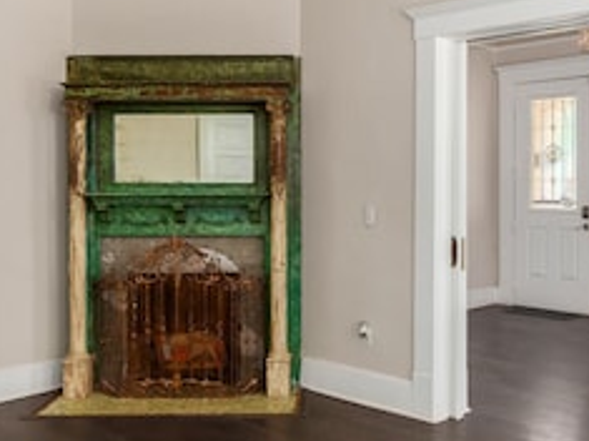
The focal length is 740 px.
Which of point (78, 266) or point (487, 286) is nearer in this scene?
point (78, 266)

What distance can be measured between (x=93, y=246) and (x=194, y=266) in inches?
24.7

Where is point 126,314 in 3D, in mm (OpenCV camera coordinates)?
(-993, 551, 4575)

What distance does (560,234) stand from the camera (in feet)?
24.1

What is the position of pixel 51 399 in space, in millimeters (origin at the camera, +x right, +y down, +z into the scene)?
(-1427, 1050, 4588)

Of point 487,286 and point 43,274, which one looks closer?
point 43,274

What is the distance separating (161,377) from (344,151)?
1745mm

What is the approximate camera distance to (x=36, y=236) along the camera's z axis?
185 inches

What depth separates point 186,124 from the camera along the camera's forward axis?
15.0ft

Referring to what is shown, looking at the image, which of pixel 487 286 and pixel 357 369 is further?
pixel 487 286

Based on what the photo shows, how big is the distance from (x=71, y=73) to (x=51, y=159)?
0.61 m

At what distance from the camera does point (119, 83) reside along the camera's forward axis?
14.3 feet

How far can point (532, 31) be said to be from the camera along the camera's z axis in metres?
3.63

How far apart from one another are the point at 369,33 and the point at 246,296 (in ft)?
5.75

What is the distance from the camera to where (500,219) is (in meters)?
7.85

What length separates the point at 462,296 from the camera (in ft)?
13.5

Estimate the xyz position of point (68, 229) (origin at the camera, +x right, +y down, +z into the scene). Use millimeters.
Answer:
(-1374, 39, 4679)

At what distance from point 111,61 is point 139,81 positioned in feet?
0.66

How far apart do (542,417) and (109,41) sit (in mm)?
3446

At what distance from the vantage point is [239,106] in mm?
4550

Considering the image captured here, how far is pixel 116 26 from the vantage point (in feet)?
15.4
